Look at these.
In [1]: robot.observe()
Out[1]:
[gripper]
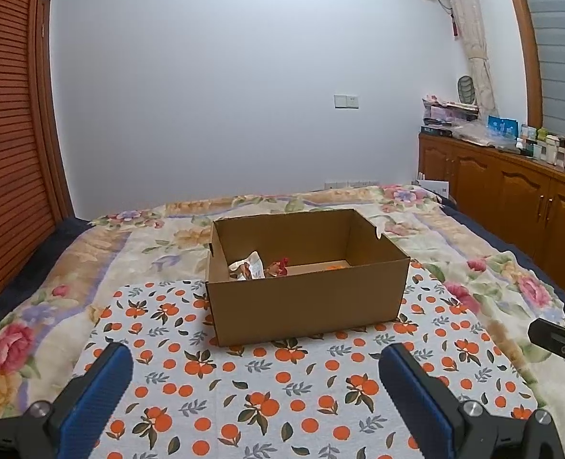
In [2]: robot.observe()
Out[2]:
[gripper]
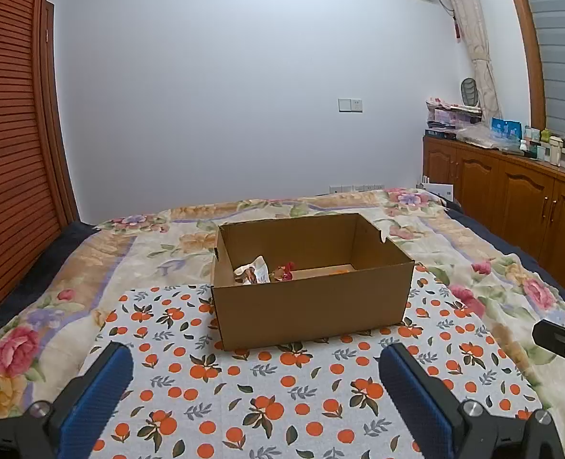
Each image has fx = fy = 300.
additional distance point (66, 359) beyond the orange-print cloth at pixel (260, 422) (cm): 6
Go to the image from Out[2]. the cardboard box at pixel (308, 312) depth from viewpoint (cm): 42
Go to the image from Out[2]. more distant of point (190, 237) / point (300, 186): point (300, 186)
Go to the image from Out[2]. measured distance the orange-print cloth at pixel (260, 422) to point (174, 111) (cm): 183
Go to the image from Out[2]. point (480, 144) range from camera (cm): 141
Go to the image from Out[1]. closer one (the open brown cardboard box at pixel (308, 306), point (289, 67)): open brown cardboard box at pixel (308, 306)
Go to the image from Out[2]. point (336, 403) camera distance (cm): 33
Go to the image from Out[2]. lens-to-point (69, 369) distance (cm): 35
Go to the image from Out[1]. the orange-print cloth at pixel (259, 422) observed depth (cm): 30
